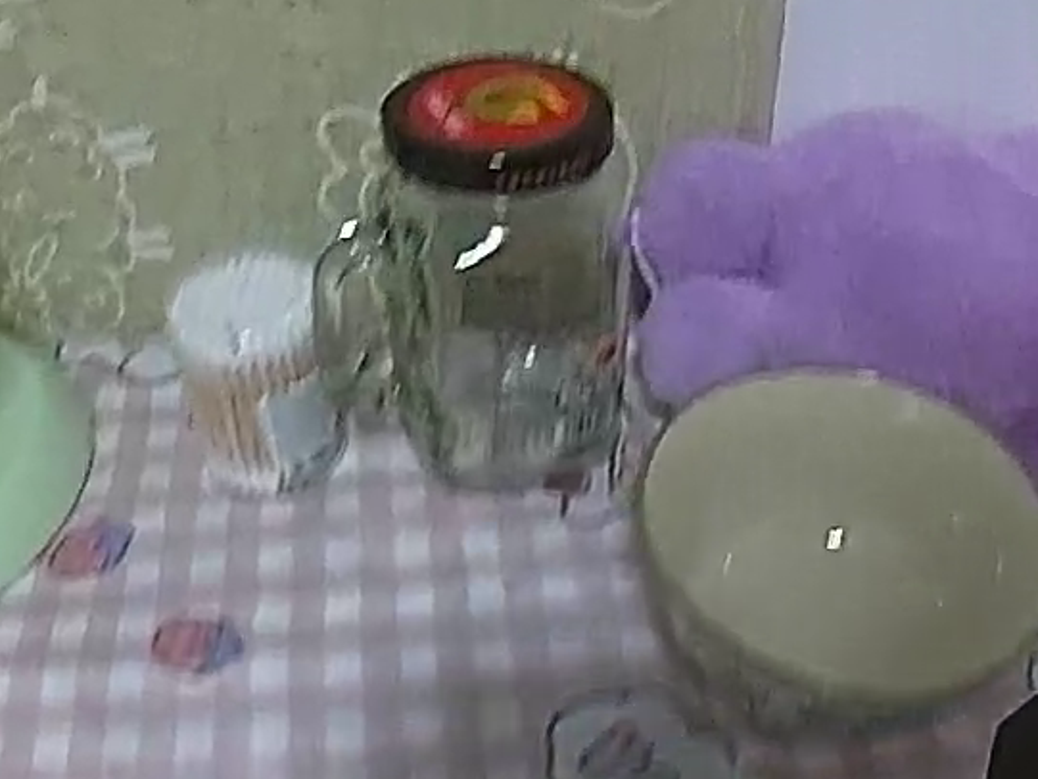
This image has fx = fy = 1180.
After spinning the image half a turn, is the small white-lidded container at (x=238, y=315) on the left-hand side?
No
If the camera had to dodge the purple plush, which way should it dodge, right or left?
Left
